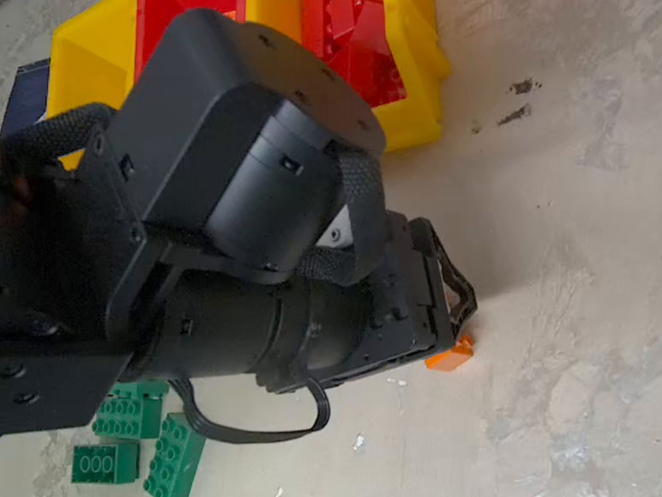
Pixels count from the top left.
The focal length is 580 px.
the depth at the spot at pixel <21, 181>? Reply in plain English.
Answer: That's 20.8 centimeters.
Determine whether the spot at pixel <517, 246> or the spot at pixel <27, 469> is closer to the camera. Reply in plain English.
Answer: The spot at pixel <517, 246> is closer.
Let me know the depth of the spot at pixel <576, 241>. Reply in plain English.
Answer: It's about 33.2 centimeters away.
